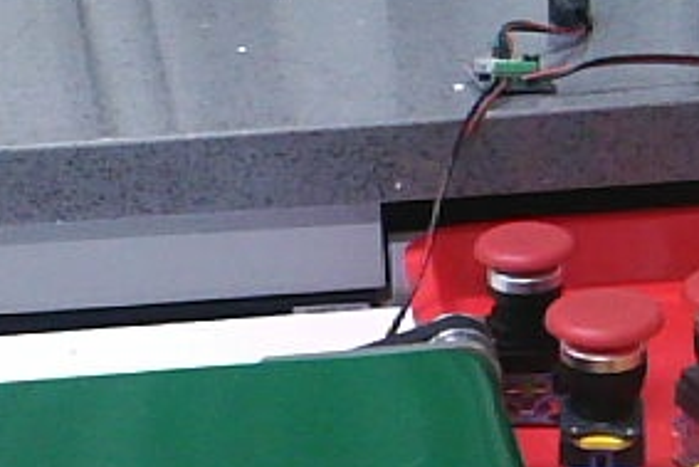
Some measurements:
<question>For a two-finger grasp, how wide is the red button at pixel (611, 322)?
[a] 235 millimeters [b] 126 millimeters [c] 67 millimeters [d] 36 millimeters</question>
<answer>[d]</answer>
